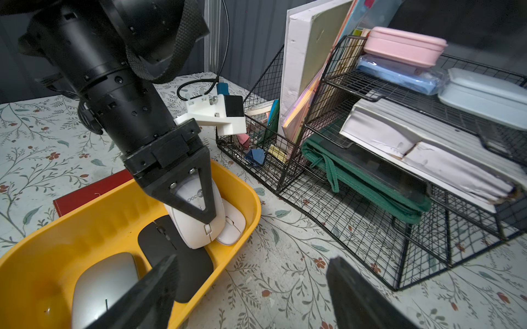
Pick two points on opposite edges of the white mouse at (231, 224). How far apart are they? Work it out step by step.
True size ≈ 5.3 cm
Opposite edges: (228, 245), (234, 207)
Size in pixels = √((234 - 228)² + (245 - 207)²) = 38 px
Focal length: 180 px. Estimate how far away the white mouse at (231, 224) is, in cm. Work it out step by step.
Depth = focal length × true size / size in pixels = 180 × 5.3 / 38 = 25.1 cm
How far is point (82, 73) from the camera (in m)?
0.133
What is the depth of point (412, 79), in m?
0.244
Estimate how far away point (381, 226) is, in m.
0.339
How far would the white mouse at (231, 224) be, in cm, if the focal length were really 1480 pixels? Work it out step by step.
Depth = focal length × true size / size in pixels = 1480 × 5.3 / 38 = 206.4 cm
